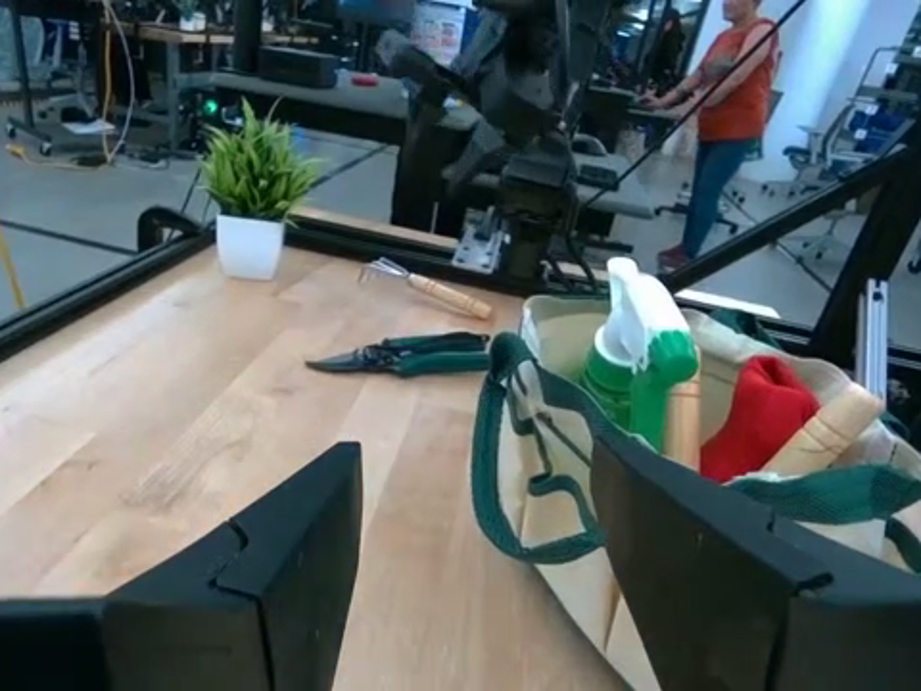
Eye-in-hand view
Still short of the wooden handle at [843, 413] after the jaws advance 0.26 m straight ahead? Yes or no? no
Still short of the green-white bottle at [643, 356] after the jaws advance 0.22 m straight ahead? Yes or no? no
Still short of the red glove at [758, 413] after the jaws advance 0.3 m straight ahead? Yes or no? no
Relative to my fingertips, how far to the side is the green-white bottle at [643, 356]? A rough figure will do. Answer in a sentence. Compared with the fingertips, the green-white bottle at [643, 356] sits off to the side by 0.07 m to the right.
Where is the wooden handle at [843, 413] left-right relative to the gripper fingers, and how far? A rough figure will do. Answer in a sentence. The lateral shift required before the jaws line up with the wooden handle at [843, 413] is 0.16 m to the right.
The red glove at [758, 413] sits on which side of the fingers, left or right? Answer in a sentence. Measured against the claw, the red glove at [758, 413] lies right.
